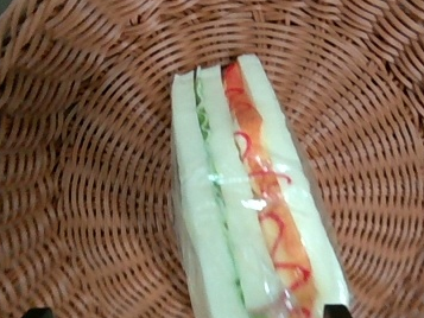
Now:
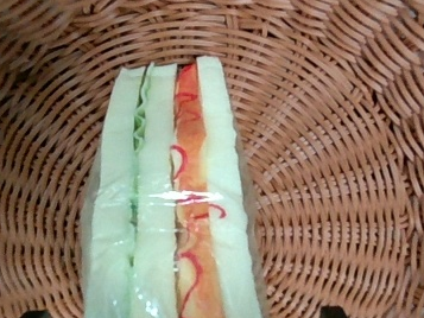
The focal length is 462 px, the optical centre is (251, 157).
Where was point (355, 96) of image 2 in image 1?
[371, 68]
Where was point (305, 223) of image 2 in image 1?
[340, 183]
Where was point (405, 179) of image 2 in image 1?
[422, 135]
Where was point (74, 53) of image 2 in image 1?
[126, 59]
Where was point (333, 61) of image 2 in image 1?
[348, 39]
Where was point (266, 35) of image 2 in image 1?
[289, 23]
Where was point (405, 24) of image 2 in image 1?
[409, 0]
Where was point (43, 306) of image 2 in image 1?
[124, 278]
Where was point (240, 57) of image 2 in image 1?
[269, 45]
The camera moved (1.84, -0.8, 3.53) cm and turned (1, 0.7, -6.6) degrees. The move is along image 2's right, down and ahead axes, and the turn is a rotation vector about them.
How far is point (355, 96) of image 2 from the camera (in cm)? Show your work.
Match in image 1: (371, 68)
Lens distortion: small
Corrected for the turn = (371, 68) rotated by (-1, -0.7, 6.6) degrees = (374, 91)
Parallax in x = 374 − 355 = 19 px
Pixels from centre = 374 − 251 = 123 px
Depth = (focal length × move right − pixels from centre × move ahead) / parallax = (462 × 1.84 − 123 × 3.53) / 19 = (850.08 − 434.19) / 19 = 415.89 / 19 = 21.9 cm
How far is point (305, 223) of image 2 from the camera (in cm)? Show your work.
Match in image 1: (340, 183)
Lens distortion: small
Corrected for the turn = (340, 183) rotated by (-1, -0.7, 6.6) degrees = (330, 201)
Parallax in x = 330 − 305 = 25 px
Pixels from centre = 330 − 251 = 79 px
Depth = (focal length × move right − pixels from centre × move ahead) / parallax = (462 × 1.84 − 79 × 3.53) / 25 = (850.08 − 278.87) / 25 = 571.21 / 25 = 22.8 cm
